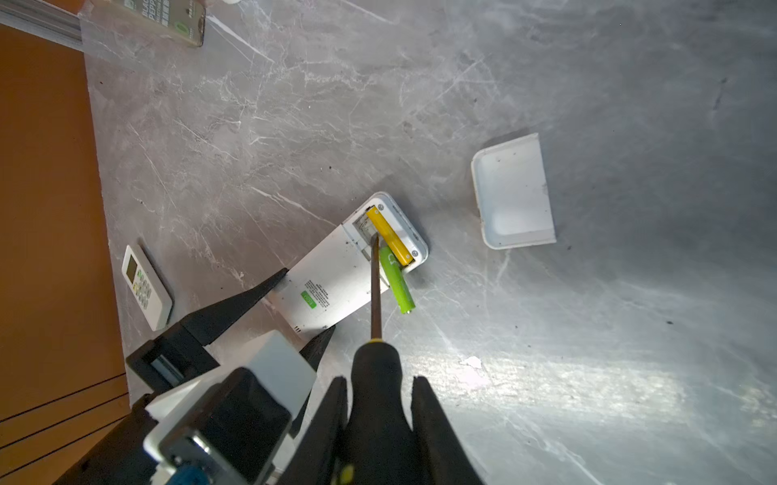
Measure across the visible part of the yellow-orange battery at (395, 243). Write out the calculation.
True span: about 4.3 cm
Edge pixels: (370, 208), (409, 263)
Apparent span = sqrt((409 - 370)^2 + (263 - 208)^2) = 67 px
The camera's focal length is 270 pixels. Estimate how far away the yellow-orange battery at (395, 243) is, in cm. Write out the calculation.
Distance = focal length * true span / apparent span = 270 * 4.3 / 67 = 17.3 cm
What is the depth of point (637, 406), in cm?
13.8
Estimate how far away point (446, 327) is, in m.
0.187
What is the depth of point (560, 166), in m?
0.149
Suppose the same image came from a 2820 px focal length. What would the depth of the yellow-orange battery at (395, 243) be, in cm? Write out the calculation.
Distance = focal length * true span / apparent span = 2820 * 4.3 / 67 = 181.0 cm
